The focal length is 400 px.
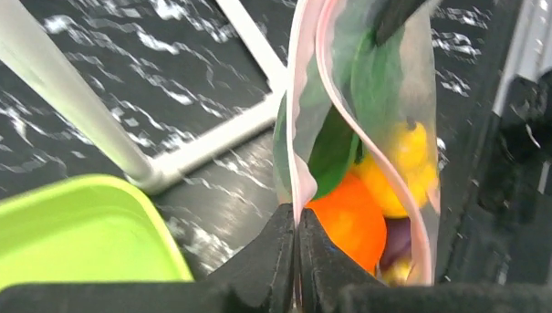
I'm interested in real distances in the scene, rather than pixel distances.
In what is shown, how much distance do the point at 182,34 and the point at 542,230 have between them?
0.52m

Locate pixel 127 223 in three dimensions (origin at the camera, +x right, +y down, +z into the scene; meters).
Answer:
(-0.162, 0.073, 0.439)

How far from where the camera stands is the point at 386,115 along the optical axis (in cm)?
21.0

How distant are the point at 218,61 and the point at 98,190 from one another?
22.2 centimetres

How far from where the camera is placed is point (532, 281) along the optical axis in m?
0.44

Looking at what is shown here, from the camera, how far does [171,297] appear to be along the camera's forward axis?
0.03 m

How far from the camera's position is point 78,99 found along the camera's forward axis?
0.822 feet

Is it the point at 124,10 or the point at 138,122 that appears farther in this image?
the point at 124,10

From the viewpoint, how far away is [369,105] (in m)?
0.19

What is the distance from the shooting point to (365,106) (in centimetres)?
18.8

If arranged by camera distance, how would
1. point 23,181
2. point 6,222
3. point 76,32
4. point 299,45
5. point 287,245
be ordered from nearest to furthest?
point 287,245
point 299,45
point 6,222
point 23,181
point 76,32

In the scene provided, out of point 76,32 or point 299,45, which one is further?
point 76,32

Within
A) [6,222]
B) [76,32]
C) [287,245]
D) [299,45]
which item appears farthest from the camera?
[76,32]

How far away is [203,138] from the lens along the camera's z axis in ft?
1.50

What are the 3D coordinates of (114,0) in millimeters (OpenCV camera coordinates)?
(-212, -205, 537)

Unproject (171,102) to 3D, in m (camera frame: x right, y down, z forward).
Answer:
(-0.126, -0.066, 0.495)

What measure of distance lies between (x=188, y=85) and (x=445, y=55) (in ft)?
1.15

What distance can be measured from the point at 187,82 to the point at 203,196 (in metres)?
0.15

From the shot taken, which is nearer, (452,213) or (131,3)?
(452,213)

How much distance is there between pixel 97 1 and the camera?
1.754 ft

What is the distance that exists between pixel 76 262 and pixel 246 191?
7.68 inches

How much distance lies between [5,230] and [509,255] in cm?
55.0

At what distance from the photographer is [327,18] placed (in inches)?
5.58
